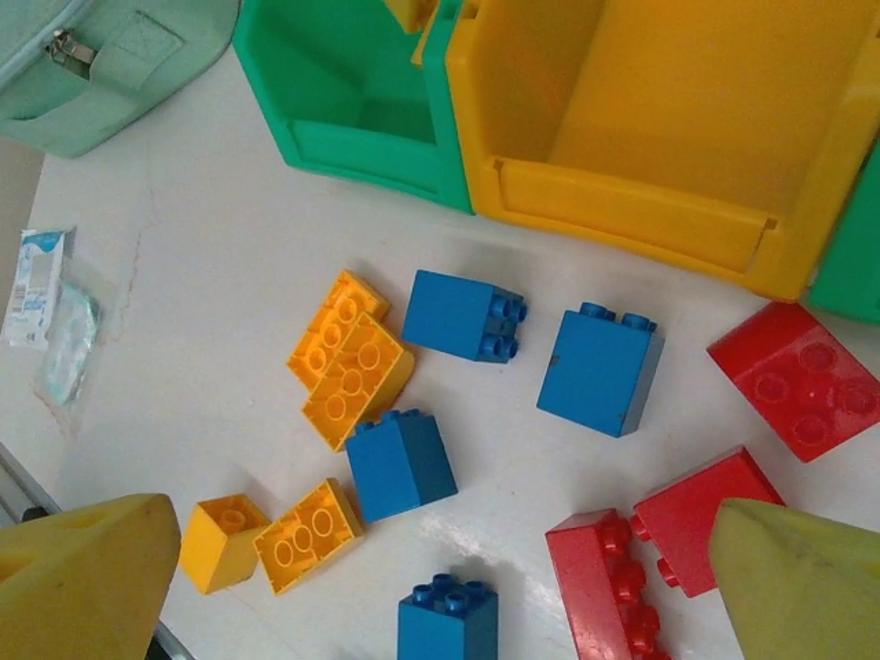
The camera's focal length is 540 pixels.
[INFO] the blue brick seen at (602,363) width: 37 mm
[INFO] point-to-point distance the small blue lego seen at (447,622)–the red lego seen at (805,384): 155 mm
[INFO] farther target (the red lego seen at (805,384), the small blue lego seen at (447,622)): The small blue lego
